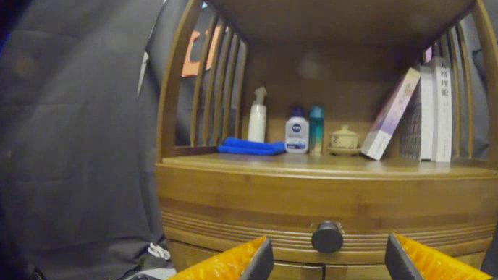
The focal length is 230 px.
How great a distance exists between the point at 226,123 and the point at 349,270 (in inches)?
18.41

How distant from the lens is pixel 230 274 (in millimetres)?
102

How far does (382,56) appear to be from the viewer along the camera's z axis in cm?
55.3

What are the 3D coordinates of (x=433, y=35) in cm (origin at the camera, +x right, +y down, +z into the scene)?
(43.1, -32.2, 39.2)

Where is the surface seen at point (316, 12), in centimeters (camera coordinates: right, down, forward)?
(12.4, -33.5, 44.0)

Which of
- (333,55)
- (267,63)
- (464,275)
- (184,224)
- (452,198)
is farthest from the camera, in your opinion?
(267,63)

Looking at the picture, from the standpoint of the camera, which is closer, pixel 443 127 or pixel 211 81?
pixel 443 127

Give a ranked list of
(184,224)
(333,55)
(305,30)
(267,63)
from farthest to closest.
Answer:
(267,63) → (333,55) → (305,30) → (184,224)

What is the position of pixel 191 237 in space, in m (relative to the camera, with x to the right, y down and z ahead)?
(-0.101, 0.165, 0.327)

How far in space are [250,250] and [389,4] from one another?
0.523m

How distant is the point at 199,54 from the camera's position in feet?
3.530

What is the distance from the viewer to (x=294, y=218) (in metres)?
0.278

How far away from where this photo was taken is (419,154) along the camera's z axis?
1.263 feet

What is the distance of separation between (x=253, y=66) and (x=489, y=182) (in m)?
0.669

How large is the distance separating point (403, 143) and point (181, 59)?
557mm

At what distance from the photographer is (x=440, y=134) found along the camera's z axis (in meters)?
0.348

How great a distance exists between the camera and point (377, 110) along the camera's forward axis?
556mm

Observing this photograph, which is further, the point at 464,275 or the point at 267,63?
the point at 267,63

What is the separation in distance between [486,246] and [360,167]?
0.866 feet

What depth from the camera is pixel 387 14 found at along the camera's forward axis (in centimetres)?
37.6

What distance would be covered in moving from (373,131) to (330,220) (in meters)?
0.312

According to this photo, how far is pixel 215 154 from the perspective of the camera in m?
0.505
